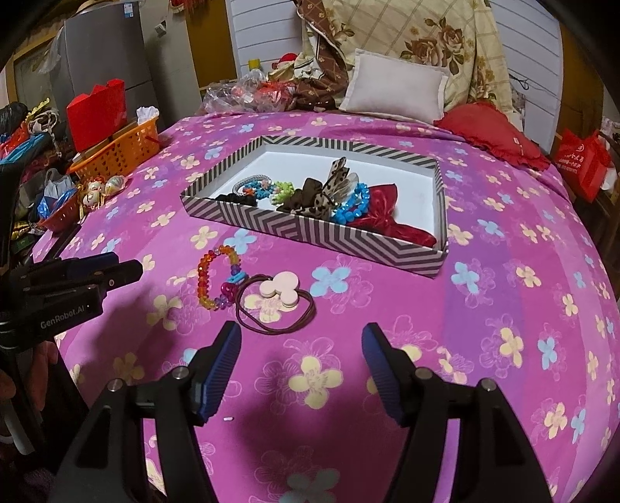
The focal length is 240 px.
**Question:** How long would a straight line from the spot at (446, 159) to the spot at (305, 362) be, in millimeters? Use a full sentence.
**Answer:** The distance separating the spot at (446, 159) and the spot at (305, 362) is roughly 483 mm.

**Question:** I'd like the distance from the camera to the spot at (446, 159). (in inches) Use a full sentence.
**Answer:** From where the picture was taken, the spot at (446, 159) is about 15.5 in away.

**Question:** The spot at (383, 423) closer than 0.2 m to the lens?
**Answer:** yes

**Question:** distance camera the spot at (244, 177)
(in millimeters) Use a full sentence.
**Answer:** The spot at (244, 177) appears at a camera distance of 372 mm.

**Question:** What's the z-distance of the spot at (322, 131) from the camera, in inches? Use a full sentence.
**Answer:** The depth of the spot at (322, 131) is 18.0 in.

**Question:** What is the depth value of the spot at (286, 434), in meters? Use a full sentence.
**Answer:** Measured from the camera, the spot at (286, 434) is 0.132 m away.

